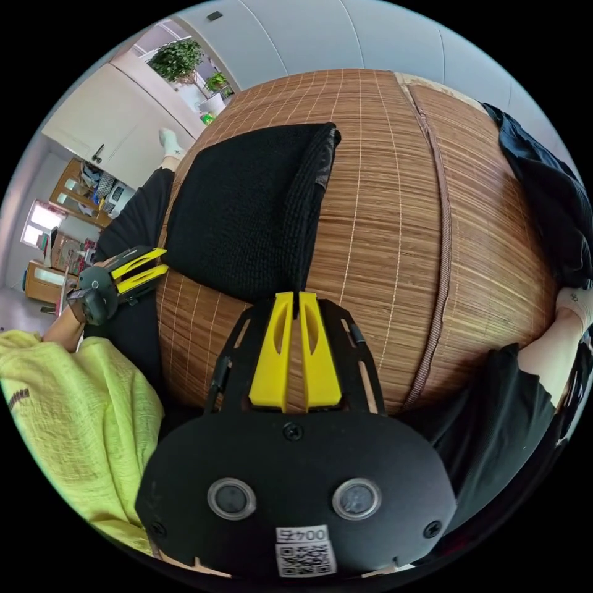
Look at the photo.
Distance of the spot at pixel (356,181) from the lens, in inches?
Around 9.6 inches.
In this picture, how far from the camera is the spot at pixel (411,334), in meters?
Around 0.197 meters.
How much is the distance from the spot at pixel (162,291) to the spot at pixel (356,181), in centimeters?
Around 50.8 centimeters.
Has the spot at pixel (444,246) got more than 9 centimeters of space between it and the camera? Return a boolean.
True
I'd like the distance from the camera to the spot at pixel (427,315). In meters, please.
Around 0.193 meters.
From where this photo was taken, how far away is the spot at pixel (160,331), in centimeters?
Around 36.8 centimeters.
